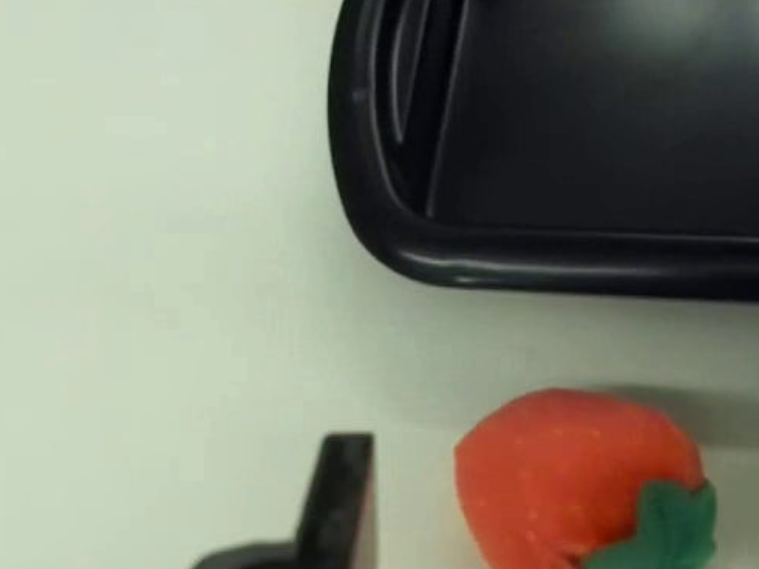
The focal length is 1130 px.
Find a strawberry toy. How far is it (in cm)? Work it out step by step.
Position in the image: (585, 492)
Edges: (485, 557), (698, 451)
Apparent size = √((698 - 485)² + (557 - 451)²) = 238 px
Real size ≈ 4.9 cm
Depth = focal length · real size / apparent size = 1130 · 4.9 / 238 = 23.3 cm
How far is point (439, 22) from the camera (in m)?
0.321
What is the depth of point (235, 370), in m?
0.301
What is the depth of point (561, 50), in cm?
32.1
